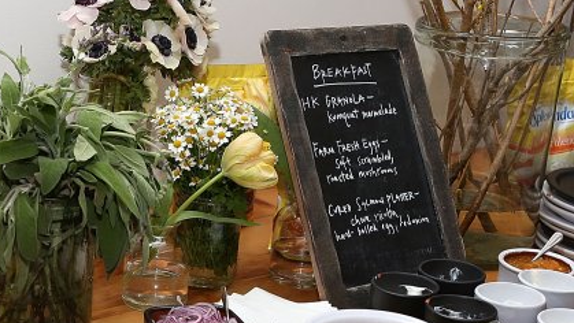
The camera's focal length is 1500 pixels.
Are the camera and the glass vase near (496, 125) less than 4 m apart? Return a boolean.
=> True
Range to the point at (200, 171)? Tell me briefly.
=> About 1.59 m.
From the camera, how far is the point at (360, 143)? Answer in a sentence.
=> The depth is 1.66 m.
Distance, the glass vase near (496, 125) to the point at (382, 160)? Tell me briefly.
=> Best guess: 0.17 m.
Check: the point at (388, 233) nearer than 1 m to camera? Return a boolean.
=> False
